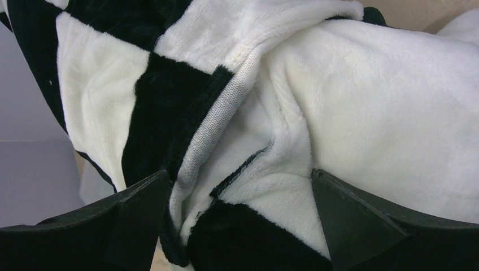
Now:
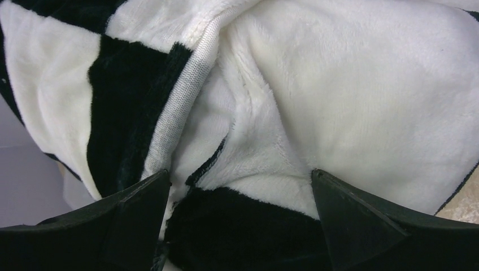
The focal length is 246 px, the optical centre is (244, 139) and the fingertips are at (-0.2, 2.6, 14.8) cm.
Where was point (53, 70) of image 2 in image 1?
[101, 79]
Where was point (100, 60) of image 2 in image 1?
[147, 75]
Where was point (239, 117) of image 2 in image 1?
[276, 140]
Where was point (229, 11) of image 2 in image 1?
[271, 40]
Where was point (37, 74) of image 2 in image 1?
[85, 81]
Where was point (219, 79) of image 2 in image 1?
[256, 101]
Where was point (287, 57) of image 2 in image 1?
[320, 84]
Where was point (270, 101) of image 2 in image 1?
[305, 129]
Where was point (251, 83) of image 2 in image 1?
[287, 110]
